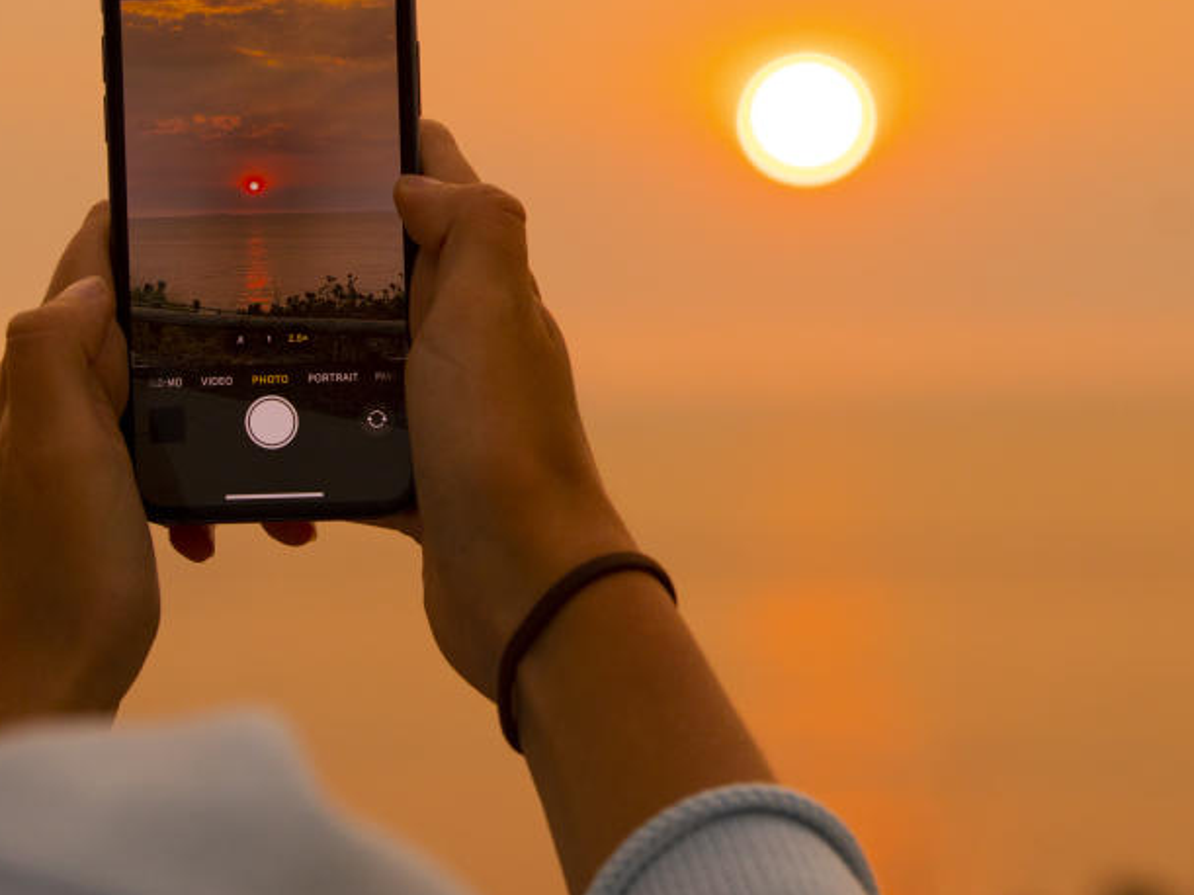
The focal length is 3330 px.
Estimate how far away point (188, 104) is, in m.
0.849
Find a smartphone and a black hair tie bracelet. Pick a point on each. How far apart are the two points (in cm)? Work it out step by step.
Smartphone: pixel (262, 196), depth ≈ 83.8 cm
Black hair tie bracelet: pixel (550, 612), depth ≈ 69.9 cm
Difference across the image ≈ 11.1 cm
Depth difference = 83.8 − 69.9 = 13.9 cm
Total distance = √(difference across the image² + depth difference²) = √(11.1² + 13.9²) = 17.8 cm
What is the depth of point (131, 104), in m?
0.845
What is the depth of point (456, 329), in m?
0.799
